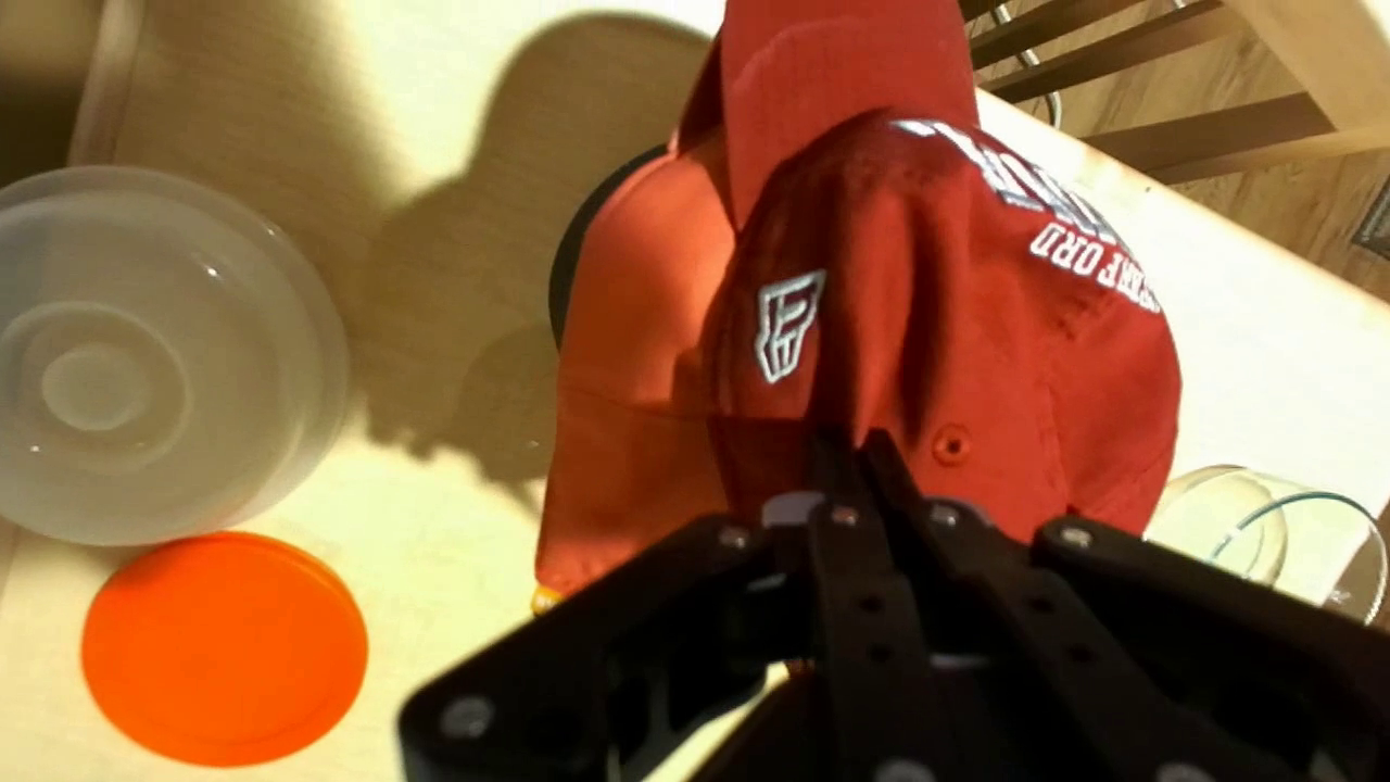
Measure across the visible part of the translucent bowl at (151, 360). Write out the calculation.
Actual span ~ 18.6 cm
Edge pixels: (175, 176), (175, 538)
Apparent span = 538 - 176 = 362 px
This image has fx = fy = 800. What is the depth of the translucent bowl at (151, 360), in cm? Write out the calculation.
Distance = focal length * actual span / apparent span = 800 * 18.6 / 362 = 41.1 cm
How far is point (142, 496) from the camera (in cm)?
40.9
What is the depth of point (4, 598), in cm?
45.6
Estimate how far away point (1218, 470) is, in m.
0.583
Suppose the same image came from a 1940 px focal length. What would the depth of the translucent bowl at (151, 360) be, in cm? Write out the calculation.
Distance = focal length * actual span / apparent span = 1940 * 18.6 / 362 = 99.7 cm
